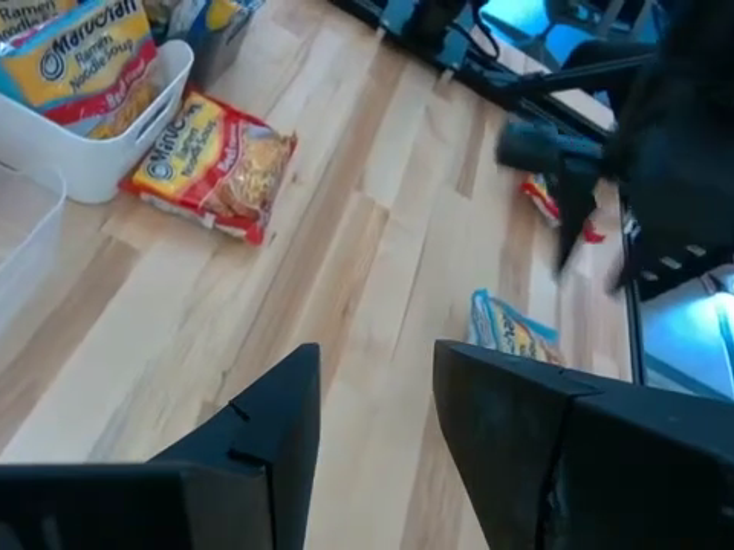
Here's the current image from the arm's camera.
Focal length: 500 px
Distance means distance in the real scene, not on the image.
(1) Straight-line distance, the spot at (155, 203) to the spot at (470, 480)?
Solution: 36.9 cm
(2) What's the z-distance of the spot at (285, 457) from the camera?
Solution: 6.3 cm
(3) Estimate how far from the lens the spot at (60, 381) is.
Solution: 30.3 cm
